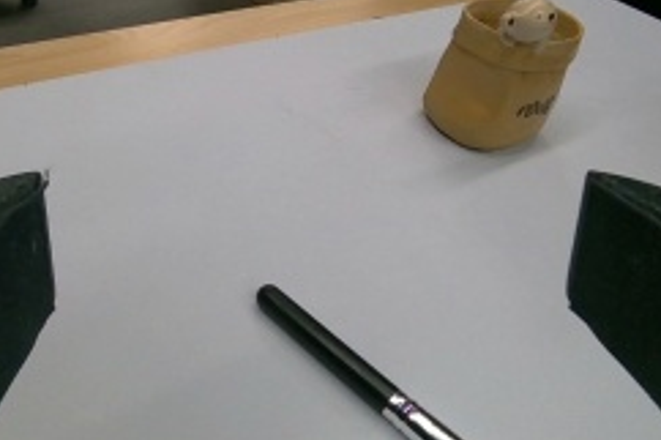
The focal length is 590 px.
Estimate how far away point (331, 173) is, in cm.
35.3
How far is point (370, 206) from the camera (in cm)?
33.3
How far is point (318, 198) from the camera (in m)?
0.334
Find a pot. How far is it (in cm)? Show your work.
Pixel: (495, 88)
Opposite edges: (450, 43), (559, 93)
Span in pixels = sqrt((559 - 450)^2 + (93 - 43)^2) = 120 px
Real span ≈ 7.4 cm
Distance = focal length * real span / span in pixels = 590 * 7.4 / 120 = 36.4 cm
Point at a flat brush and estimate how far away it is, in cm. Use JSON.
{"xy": [353, 370], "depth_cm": 23.9}
